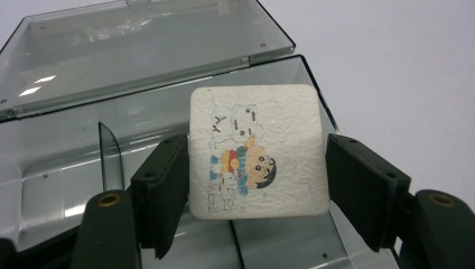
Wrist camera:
**Question:** Compared to 0.02 m, is the small printed card wider?
1. No
2. Yes
**Answer:** 2

**Question:** At what distance from the camera does the small printed card appear?
1. 0.091 m
2. 0.019 m
3. 0.054 m
4. 0.032 m
**Answer:** 1

